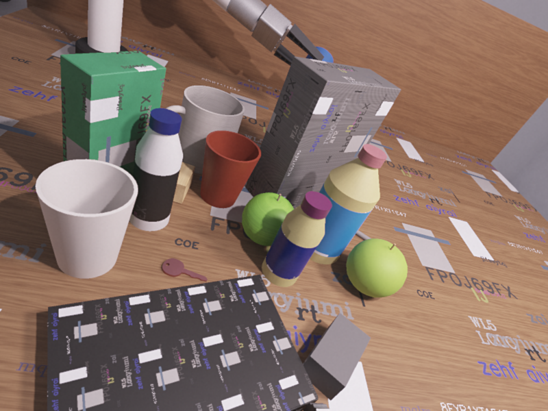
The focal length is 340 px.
camera distance: the surface at (x=468, y=135) less than the surface at (x=388, y=212)? Reply YES or NO. NO
How far is the block located at (x=335, y=356) from me, looking through this camera? Answer in mm. about 324 mm
What's the spatial distance between the bottle located at (x=296, y=240) and the block located at (x=335, y=356)? Answer in mm. about 118 mm
As seen in the photo, which lies farther from the camera: the box located at (x=318, y=126) or the bottle located at (x=296, y=240)? the box
How far back from the lens is the surface at (x=262, y=341)? Answer in mm. about 322 mm
I'm checking: the surface at (x=280, y=73) further than 2200 mm from the camera? Reply YES or NO. NO
